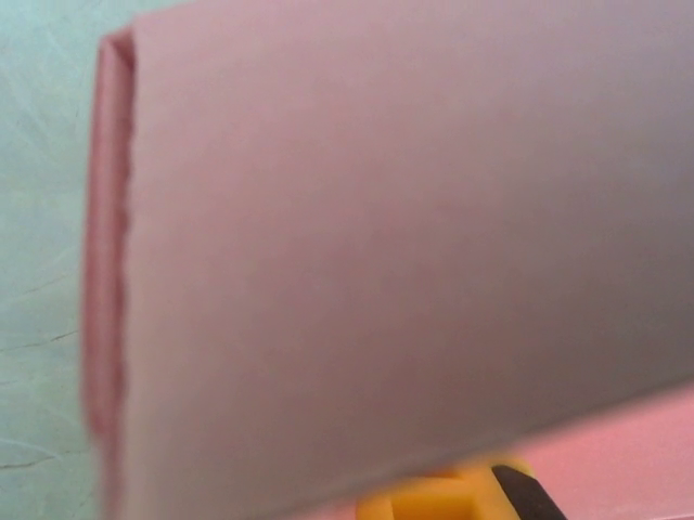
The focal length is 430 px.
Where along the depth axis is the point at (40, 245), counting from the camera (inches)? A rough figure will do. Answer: 4in, roughly.
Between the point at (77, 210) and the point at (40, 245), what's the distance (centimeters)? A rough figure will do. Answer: The distance is about 1cm.
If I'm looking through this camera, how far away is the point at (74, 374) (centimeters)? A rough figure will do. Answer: Looks like 9cm.
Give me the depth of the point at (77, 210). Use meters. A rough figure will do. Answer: I'd say 0.10m.
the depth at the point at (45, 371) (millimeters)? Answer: 90mm, roughly.
